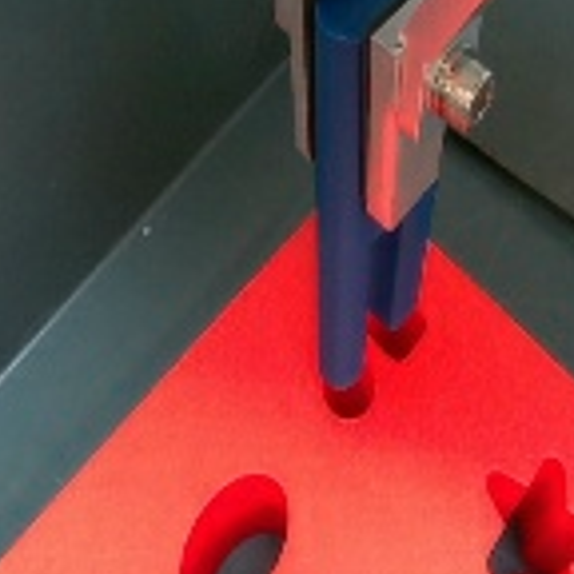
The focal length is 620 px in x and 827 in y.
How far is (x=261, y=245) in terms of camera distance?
0.963ft

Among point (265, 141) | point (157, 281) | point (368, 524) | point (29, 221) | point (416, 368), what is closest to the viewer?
point (368, 524)

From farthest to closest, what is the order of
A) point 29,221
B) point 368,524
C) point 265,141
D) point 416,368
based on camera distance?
point 265,141 → point 29,221 → point 416,368 → point 368,524

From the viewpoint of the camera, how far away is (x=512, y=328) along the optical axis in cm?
21.7

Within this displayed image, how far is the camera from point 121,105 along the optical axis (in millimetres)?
276

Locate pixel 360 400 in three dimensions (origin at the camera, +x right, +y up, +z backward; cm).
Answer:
(2.7, -3.0, -22.1)

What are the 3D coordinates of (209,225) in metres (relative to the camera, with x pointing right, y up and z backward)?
(-0.036, 0.022, -0.299)

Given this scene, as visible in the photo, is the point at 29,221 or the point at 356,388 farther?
the point at 29,221

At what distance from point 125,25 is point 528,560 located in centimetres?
22.6

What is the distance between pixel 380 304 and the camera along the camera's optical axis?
0.19 metres

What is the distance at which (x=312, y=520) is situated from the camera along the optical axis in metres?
0.19

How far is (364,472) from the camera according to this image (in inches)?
7.76

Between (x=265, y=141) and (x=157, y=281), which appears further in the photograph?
(x=265, y=141)

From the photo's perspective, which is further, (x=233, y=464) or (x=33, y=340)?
(x=33, y=340)

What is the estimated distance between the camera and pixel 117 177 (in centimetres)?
28.6

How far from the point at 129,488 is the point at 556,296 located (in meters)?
0.20

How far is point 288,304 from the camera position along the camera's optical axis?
0.22m

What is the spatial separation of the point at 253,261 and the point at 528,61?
0.15m

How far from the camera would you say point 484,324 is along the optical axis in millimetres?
218

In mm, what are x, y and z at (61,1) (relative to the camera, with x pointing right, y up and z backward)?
(-86, 82, -244)

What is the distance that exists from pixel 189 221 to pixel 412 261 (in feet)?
0.48

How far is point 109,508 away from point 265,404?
5.4 cm

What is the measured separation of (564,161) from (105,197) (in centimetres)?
21.2
